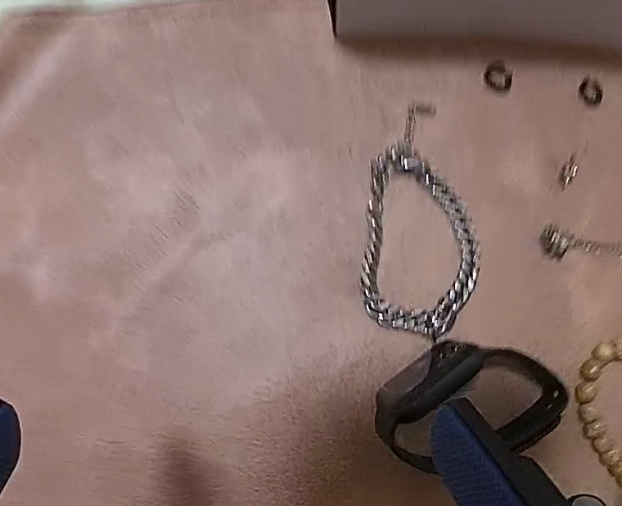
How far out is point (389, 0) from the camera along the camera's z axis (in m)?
0.195

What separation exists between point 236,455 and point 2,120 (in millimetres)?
194

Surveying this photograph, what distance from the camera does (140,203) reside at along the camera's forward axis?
0.206 metres

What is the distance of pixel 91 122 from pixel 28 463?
0.531ft

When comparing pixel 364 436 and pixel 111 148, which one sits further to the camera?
pixel 111 148

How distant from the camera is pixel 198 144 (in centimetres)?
21.0

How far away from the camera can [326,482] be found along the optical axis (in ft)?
0.611

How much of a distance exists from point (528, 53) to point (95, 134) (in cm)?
21.2

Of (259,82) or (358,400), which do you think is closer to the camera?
(358,400)

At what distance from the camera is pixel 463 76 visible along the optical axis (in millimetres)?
216

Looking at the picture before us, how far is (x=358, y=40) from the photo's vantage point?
0.720ft

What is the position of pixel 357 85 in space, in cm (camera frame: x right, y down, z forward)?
(2.2, -7.4, 21.5)

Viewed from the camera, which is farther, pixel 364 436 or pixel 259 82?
pixel 259 82

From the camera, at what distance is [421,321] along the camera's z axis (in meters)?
0.196

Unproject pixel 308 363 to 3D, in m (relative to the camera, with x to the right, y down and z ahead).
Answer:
(-0.001, 0.043, 0.195)

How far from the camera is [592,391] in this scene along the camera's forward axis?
18.9 centimetres

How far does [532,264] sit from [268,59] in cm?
14.7

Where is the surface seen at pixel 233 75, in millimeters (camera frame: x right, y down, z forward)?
(-33, -80, 216)

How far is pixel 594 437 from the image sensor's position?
18.6 cm

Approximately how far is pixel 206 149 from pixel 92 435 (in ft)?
0.438

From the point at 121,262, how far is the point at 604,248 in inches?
8.47
